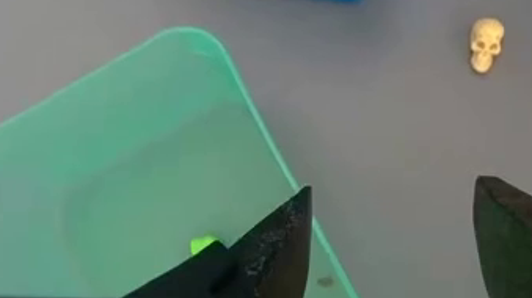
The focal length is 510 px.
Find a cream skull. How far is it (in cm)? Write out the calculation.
Location: (488, 29)
Opposite edges: (483, 73), (489, 20)
Size in the image = √((489 − 483)² + (73 − 20)²) = 53 px
Actual size ≈ 2.4 cm
Depth = focal length × actual size ÷ size in the image = 510 × 2.4 ÷ 53 = 23.1 cm
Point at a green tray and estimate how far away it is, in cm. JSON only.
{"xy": [63, 207], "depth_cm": 24.0}
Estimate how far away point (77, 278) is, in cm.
23.2
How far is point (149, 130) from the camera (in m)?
0.242
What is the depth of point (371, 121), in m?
0.238
